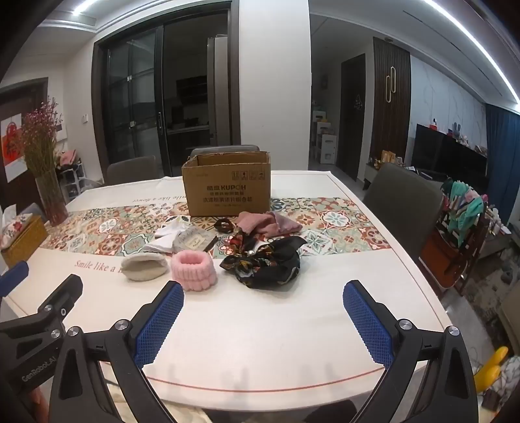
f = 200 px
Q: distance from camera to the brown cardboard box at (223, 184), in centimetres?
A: 50.5 centimetres
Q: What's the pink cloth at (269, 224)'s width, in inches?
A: 2.4 inches
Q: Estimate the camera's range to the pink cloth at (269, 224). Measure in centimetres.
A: 48.8 centimetres
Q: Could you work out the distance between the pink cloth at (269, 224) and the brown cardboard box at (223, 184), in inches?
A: 6.3 inches
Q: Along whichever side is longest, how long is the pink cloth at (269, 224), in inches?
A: 6.1 inches
